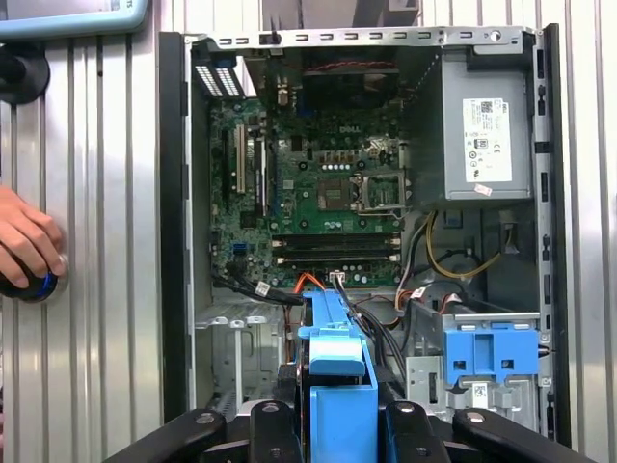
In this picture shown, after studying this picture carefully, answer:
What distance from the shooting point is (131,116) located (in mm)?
517

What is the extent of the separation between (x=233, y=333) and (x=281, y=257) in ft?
0.401

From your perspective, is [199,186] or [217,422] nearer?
[217,422]

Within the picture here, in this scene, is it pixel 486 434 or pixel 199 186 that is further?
pixel 199 186

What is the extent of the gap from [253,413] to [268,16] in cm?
53.0

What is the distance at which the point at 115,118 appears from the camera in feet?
1.695

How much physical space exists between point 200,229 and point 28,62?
346mm

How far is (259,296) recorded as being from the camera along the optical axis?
1.414ft

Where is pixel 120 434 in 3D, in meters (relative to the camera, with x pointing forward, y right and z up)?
(0.507, -0.249, -0.266)

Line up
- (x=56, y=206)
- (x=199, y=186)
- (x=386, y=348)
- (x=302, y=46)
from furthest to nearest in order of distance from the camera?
(x=56, y=206) → (x=199, y=186) → (x=386, y=348) → (x=302, y=46)

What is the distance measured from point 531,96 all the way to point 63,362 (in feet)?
2.071

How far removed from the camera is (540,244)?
33.9 cm

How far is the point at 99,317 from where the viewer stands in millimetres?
511

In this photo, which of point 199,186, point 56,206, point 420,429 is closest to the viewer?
point 420,429

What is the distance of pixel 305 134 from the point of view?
19.41 inches

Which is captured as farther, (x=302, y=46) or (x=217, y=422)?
(x=302, y=46)

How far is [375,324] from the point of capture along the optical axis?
0.428 metres

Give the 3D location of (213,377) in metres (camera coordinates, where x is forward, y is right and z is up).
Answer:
(0.494, -0.120, -0.184)

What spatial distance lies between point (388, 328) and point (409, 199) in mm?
160

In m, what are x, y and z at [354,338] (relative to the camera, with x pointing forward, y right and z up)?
(0.138, 0.017, -0.037)

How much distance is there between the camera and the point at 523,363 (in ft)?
1.094

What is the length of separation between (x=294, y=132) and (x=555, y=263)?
12.79 inches

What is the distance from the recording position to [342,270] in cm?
48.0
